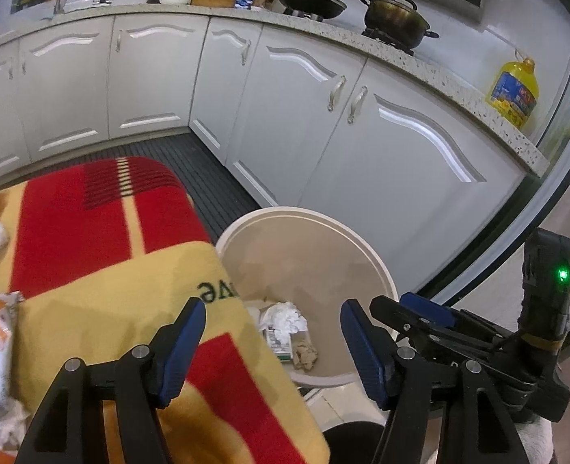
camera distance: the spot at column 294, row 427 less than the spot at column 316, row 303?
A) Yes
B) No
A)

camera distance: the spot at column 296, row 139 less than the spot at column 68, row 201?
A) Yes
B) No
B)

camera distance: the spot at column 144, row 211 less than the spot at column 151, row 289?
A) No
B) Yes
A)

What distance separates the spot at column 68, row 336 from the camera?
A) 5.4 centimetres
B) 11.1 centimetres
B)

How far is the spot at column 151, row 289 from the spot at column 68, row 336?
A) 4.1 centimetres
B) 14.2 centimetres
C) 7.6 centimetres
C)

